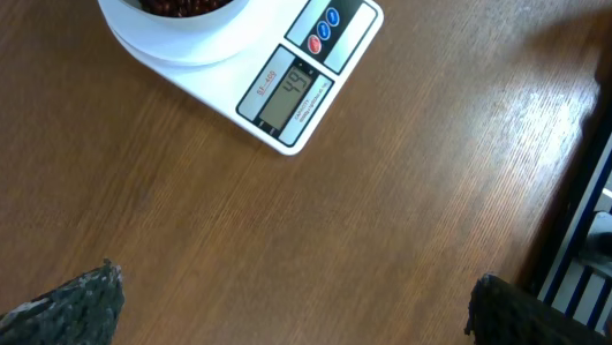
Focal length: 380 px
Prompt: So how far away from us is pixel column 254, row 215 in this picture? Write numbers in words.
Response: Thirty-two centimetres

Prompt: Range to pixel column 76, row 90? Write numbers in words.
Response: Thirty-one centimetres

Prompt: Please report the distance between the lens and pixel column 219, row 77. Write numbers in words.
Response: Thirty centimetres

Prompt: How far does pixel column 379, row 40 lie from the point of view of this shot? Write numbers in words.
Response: Thirty-three centimetres

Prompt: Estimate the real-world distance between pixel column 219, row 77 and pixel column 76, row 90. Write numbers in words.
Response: Thirteen centimetres

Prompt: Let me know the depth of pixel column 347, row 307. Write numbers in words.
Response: Thirty-two centimetres

